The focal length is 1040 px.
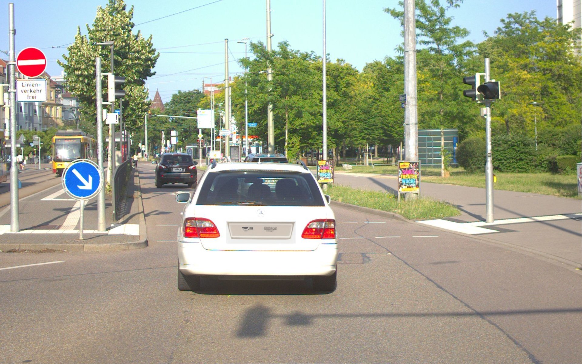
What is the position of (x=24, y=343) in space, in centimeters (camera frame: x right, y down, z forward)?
(-213, 132, 835)

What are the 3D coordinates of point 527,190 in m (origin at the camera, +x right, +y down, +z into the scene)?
(7.30, 0.38, 31.76)

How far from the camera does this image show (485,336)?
345 inches

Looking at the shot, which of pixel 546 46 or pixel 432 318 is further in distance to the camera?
pixel 546 46

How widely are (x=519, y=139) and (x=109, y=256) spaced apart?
43.2 meters

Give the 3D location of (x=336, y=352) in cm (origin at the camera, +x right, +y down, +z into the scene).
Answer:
(37, 134, 808)

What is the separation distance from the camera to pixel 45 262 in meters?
14.4

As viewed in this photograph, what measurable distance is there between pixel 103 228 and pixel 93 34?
1371cm

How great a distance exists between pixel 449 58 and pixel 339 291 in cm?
3850

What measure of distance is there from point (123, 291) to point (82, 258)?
3.56 m

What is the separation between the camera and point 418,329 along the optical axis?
9.17m

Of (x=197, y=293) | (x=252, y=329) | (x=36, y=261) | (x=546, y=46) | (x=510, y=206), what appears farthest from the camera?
(x=546, y=46)

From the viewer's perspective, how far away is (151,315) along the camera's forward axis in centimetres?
994

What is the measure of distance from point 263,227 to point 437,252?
630cm

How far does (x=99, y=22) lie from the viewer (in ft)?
112

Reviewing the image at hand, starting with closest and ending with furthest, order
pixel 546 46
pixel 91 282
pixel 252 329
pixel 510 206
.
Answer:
pixel 252 329
pixel 91 282
pixel 510 206
pixel 546 46

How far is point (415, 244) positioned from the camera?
56.8ft

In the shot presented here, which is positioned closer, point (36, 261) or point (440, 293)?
point (440, 293)

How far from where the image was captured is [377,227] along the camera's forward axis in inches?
831

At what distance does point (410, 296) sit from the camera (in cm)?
1132

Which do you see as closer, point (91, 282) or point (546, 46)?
point (91, 282)

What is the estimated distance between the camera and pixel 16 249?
16.6 meters

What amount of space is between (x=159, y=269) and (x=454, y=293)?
13.5 ft
